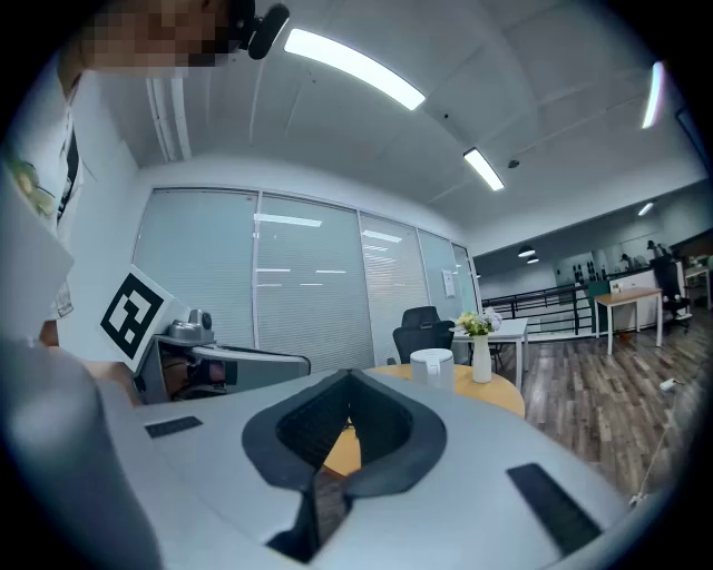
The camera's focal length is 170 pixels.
Operator: distance camera the surface at (285,286)
Round it. Spell it out.
Robot: One hundred thirty-three centimetres
Operator: Quick one: depth of the surface at (341,264)? Round it. Spell it out.
Robot: One hundred sixty-four centimetres
Operator: Depth reading at the surface at (426,180)? Round it. Spell it out.
Robot: Two hundred seventy-four centimetres
Operator: For this image, determine the depth of the surface at (243,156). Round it. Spell it out.
Robot: One hundred thirty-one centimetres
Operator: Distance of the surface at (247,340) from the lens? Round it. Spell it out.
Robot: One hundred ten centimetres
